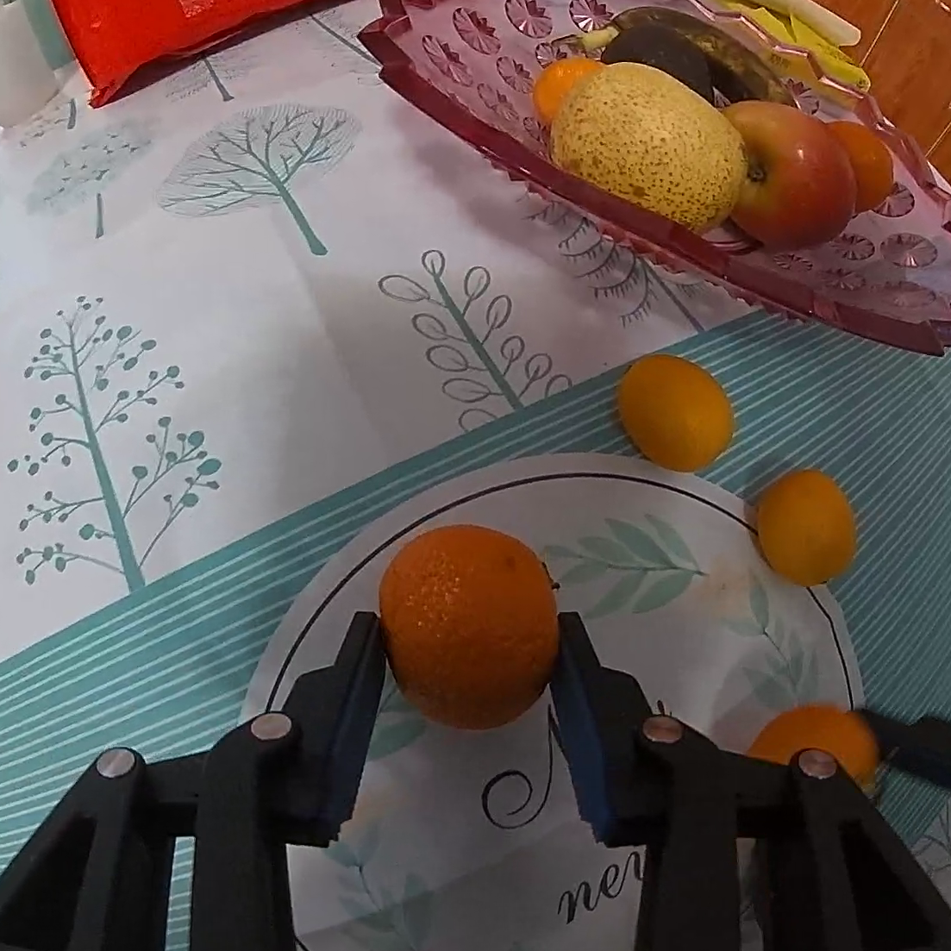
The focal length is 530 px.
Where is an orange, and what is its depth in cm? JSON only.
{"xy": [468, 604], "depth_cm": 9.9}
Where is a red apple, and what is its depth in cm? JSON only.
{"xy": [798, 188], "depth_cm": 14.4}
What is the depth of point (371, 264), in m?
0.175
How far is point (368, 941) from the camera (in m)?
0.108
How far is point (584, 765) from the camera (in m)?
0.081
